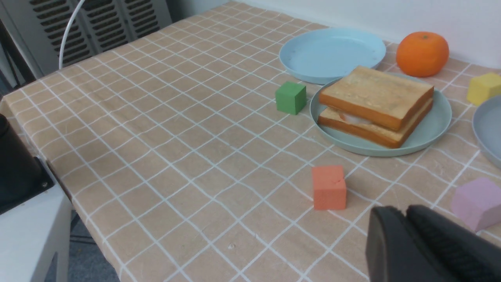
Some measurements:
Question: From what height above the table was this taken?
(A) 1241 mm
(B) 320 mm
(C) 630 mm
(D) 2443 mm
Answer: B

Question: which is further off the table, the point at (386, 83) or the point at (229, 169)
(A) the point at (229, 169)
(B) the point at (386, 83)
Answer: B

